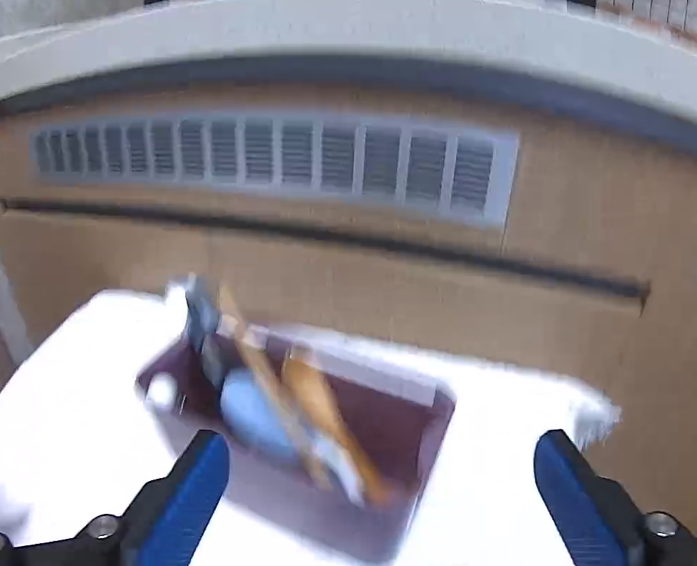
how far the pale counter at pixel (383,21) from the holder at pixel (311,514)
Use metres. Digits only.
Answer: 0.324
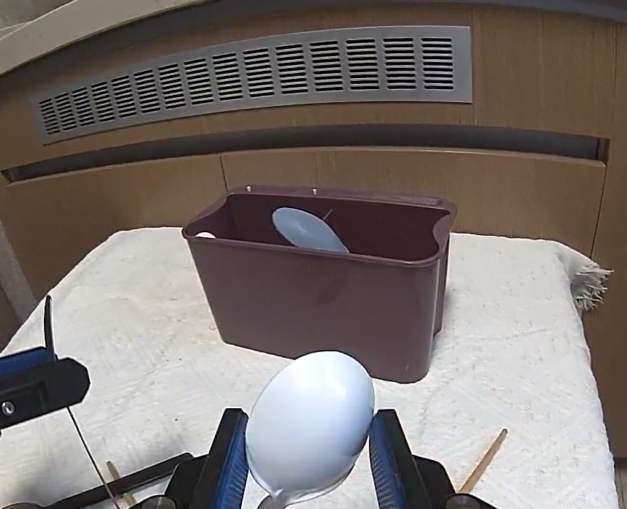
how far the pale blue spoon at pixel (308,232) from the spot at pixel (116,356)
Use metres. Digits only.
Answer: 0.212
